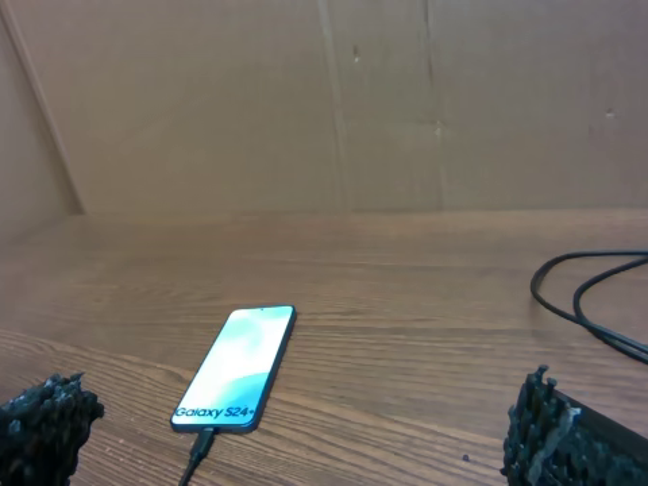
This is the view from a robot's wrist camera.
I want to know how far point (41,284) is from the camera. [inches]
Around 26.8 in.
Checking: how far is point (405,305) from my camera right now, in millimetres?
Around 443 mm.
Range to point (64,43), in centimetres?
Around 81.8 cm.
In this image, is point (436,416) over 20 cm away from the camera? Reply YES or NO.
YES.
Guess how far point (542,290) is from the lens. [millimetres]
Around 423 mm.
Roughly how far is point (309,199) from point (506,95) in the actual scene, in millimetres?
Around 329 mm.
